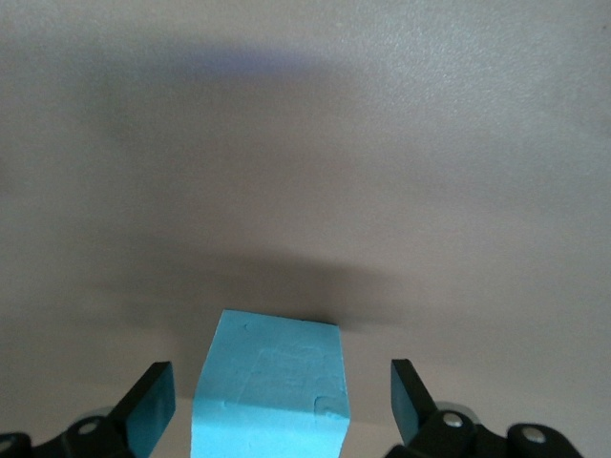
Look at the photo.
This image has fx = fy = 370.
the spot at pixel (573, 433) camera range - 219 mm
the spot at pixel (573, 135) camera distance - 153 mm
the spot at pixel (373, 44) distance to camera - 141 mm
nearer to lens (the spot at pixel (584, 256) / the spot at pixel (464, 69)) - the spot at pixel (464, 69)
